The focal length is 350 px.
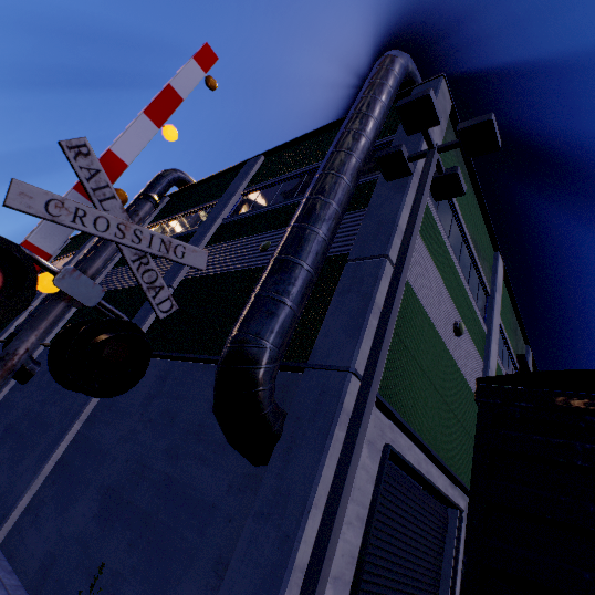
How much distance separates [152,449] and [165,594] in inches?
108

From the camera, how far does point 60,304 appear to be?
11.1ft

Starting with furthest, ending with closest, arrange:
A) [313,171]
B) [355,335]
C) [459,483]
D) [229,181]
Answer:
[229,181], [313,171], [459,483], [355,335]

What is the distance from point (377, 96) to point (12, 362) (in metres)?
9.59

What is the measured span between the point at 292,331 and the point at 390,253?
259 centimetres

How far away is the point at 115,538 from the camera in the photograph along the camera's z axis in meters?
6.71

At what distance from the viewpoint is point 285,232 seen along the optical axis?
6.97 meters

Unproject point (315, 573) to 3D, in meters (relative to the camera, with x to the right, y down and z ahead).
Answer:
(0.19, 2.75, 3.63)

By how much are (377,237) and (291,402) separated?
3748 mm

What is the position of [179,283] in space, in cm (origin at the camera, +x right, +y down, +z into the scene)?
(-399, -50, 1231)

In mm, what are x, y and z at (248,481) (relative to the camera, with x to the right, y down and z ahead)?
(-765, 2915, 5785)

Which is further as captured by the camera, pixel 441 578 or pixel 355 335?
pixel 441 578

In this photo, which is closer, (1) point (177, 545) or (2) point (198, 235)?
(1) point (177, 545)

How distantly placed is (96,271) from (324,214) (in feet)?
14.6

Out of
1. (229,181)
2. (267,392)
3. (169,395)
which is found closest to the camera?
(267,392)

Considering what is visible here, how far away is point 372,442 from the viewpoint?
21.0 ft

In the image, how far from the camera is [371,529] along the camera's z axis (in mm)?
6021

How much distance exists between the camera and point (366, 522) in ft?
20.1

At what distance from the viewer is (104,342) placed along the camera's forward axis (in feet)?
11.5

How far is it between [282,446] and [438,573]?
269 inches

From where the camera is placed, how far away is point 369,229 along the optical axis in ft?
25.2

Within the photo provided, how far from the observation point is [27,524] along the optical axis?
857 cm
